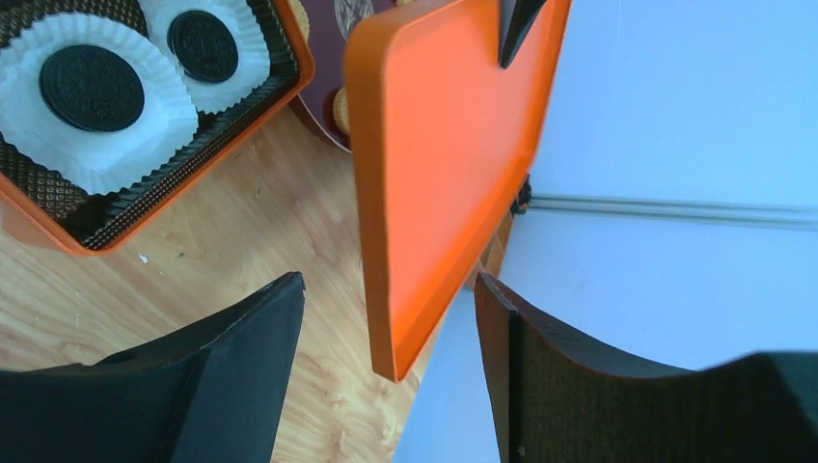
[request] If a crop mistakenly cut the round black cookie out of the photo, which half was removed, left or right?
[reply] Left
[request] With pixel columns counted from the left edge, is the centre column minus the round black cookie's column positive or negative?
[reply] Positive
